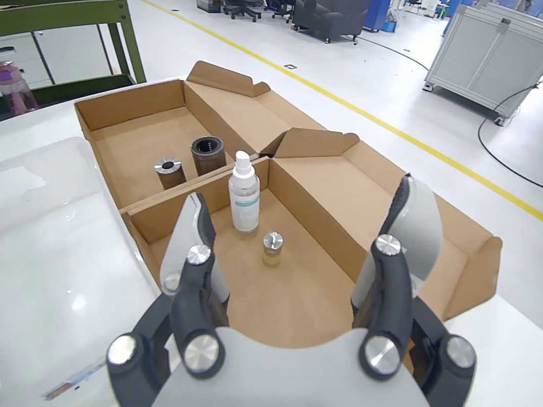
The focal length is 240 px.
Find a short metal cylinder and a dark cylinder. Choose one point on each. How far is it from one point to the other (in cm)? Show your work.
Short metal cylinder: at (169, 172), depth ≈ 37.0 cm
Dark cylinder: at (209, 156), depth ≈ 37.7 cm
Difference across the image ≈ 6.5 cm
Depth difference = 37.7 - 37.0 = 0.7 cm
Total distance = √(difference across the image² + depth difference²) = √(6.5² + 0.7²) = 6.5 cm
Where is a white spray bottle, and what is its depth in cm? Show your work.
Location: (245, 199)
Edge pixels: (229, 191), (259, 191)
Apparent size = 259 - 229 = 30 px
True size ≈ 3.9 cm
Distance from the camera = focal length · true size / apparent size = 240 · 3.9 / 30 = 31.2 cm
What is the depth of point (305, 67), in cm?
262.2
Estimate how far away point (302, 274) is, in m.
0.341
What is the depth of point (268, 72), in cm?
235.8
